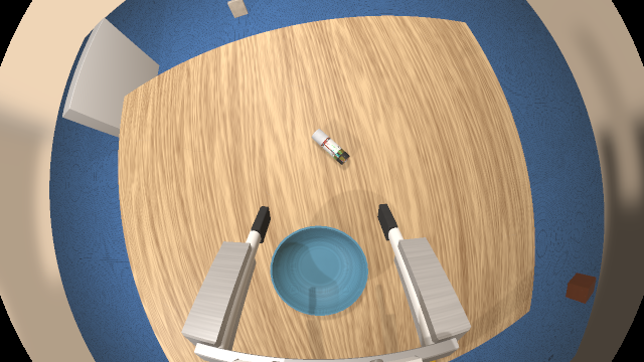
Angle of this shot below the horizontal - 84°
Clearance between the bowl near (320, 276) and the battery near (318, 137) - 10.5 cm
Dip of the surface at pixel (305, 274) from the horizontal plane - 2°
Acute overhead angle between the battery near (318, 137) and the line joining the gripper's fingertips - 45°
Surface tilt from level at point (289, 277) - 43°
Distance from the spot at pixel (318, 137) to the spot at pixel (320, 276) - 23.6 cm
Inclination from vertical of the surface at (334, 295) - 45°
